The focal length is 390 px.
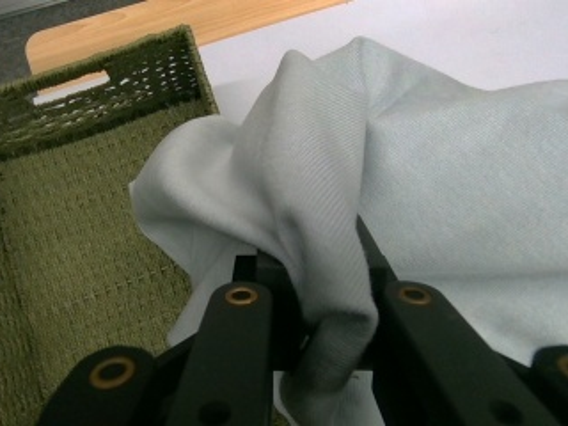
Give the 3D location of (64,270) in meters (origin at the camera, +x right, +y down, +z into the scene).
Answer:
(-0.232, 0.061, 0.396)

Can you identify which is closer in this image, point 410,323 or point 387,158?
point 410,323

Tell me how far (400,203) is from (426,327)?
7.7 cm

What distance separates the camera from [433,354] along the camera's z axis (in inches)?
2.36

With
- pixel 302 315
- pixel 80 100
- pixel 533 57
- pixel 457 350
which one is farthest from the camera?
pixel 533 57

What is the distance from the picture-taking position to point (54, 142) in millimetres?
413

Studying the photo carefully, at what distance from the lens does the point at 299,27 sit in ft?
1.575

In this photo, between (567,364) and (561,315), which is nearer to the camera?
(567,364)

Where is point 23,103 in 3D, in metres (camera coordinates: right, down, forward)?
(-0.245, -0.103, 0.350)

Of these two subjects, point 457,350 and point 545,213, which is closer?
point 457,350

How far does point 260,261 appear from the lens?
87 millimetres

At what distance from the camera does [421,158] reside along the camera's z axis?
0.142 meters

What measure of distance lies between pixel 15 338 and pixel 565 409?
43.0cm

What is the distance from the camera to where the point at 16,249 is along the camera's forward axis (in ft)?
1.295

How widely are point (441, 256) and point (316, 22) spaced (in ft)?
1.413

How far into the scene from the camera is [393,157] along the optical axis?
0.460ft

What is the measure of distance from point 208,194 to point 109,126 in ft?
1.245

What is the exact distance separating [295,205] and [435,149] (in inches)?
3.36

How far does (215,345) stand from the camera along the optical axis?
6.0cm

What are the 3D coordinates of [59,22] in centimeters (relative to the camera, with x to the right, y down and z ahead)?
(-67.4, -57.3, 111.7)

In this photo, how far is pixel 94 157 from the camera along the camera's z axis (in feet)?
1.375

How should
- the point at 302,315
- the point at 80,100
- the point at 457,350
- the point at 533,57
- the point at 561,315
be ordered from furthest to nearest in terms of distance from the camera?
1. the point at 533,57
2. the point at 80,100
3. the point at 561,315
4. the point at 302,315
5. the point at 457,350

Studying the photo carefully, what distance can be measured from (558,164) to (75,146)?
435 mm
